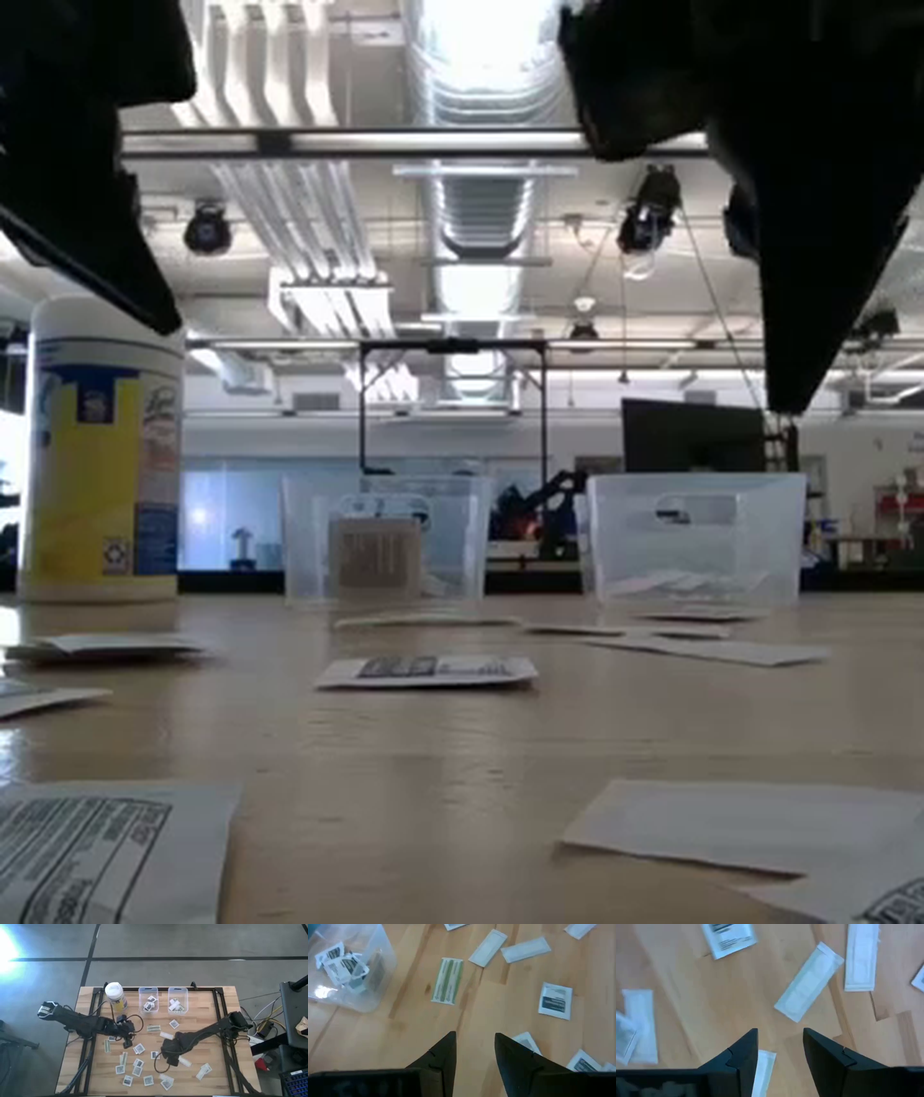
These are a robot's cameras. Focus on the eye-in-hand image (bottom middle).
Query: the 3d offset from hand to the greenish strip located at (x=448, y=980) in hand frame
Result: left: 0.04 metres, then up: 0.01 metres, then forward: 0.18 metres
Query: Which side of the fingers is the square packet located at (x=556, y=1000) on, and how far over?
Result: right: 0.14 metres
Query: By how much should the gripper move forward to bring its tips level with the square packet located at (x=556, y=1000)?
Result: ~0.15 metres
